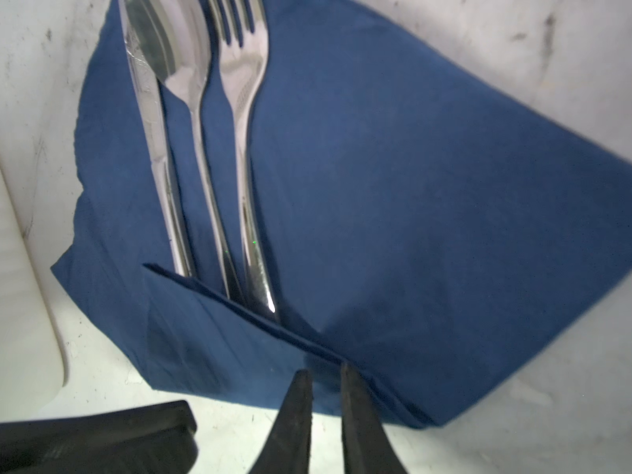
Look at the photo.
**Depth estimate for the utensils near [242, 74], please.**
The depth is 3.7 inches.

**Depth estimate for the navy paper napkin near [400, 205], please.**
The depth is 3.0 inches.

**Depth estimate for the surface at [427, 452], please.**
The depth is 3.6 inches.

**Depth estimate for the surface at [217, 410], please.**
The depth is 5.6 inches.

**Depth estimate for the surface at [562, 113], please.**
The depth is 2.3 inches.

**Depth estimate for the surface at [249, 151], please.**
The depth is 3.8 inches.

